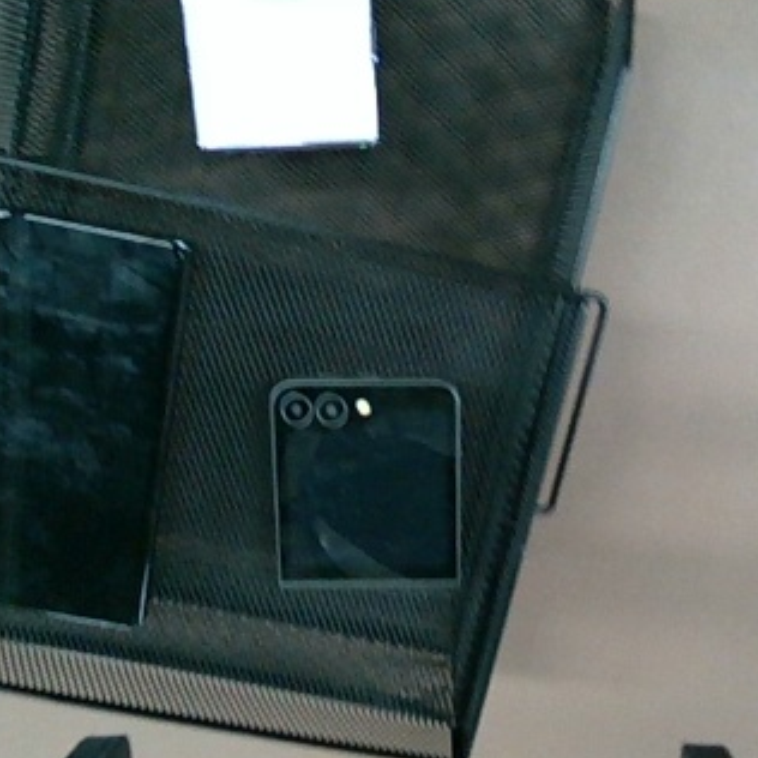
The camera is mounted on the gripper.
* **required jaw opening for the small squarish black phone at pixel (365, 480):** 0.071 meters.
* **measured depth of the long black slab phone at pixel (68, 420):** 0.352 meters.
* **closer to camera (the small squarish black phone at pixel (365, 480) vs the lavender-white phone at pixel (279, 32)):** The small squarish black phone.
